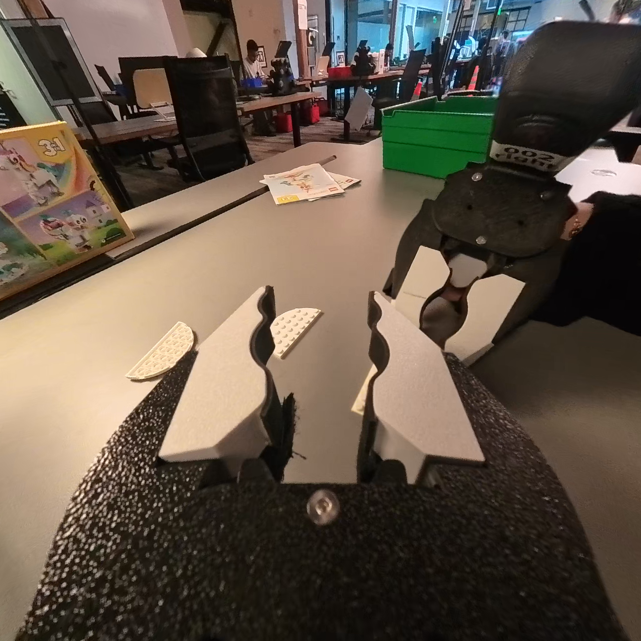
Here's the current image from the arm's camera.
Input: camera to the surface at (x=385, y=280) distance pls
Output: 29.3 centimetres.
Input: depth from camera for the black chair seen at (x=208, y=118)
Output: 179.9 centimetres.
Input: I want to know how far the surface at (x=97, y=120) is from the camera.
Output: 356.0 centimetres.
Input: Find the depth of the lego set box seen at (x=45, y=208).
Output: 31.0 centimetres.
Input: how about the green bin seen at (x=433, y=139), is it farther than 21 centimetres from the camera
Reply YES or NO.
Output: YES.
